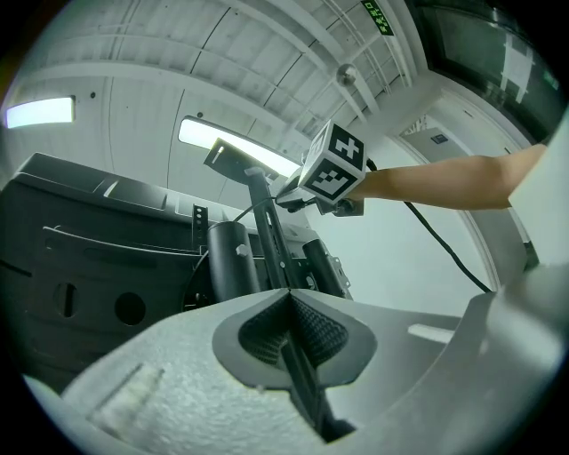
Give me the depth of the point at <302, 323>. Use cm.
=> I'd say 8.4 centimetres.
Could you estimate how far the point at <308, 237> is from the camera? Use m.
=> The camera is 0.651 metres from the point at <308, 237>.
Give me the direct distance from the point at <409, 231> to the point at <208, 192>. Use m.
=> About 2.334 metres.
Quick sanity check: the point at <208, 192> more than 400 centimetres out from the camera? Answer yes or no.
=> No
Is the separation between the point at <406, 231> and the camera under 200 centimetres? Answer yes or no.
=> Yes
